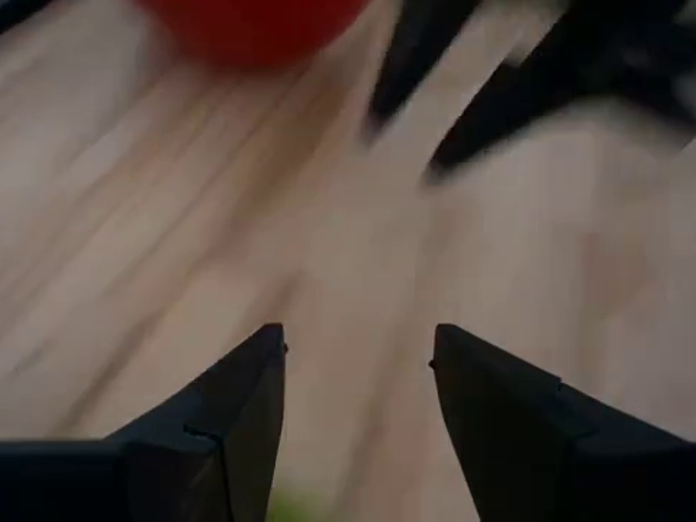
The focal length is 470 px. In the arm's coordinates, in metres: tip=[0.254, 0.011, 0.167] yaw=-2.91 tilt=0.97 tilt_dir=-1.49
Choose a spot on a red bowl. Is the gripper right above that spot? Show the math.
Red bowl: pixel (242, 34)
Going straight down, the gripper lands at: (275, 485)
Offset right in the image ≈ -0.051 m
Offset up in the image ≈ 0.277 m
Image right, in the arm's axes = (cos(yaw), sin(yaw)) = (cos(-2.91), sin(-2.91)) = (-0.973, -0.230)
Image up, in the arm's axes = (-sin(yaw), cos(yaw)) = (0.230, -0.973)
Move = offset right * image right + offset up * image up = -0.051 * (-0.973, -0.230) + 0.277 * (0.230, -0.973) = (0.113, -0.258) m
Target = tip + move = (0.254, 0.011) + (0.113, -0.258) = (0.367, -0.247) m
Distance to move = sqrt(0.113^2 + (-0.258)^2) = 0.282 m
Lined up (within 0.02 m)? 0.282 >= 0.02, so no
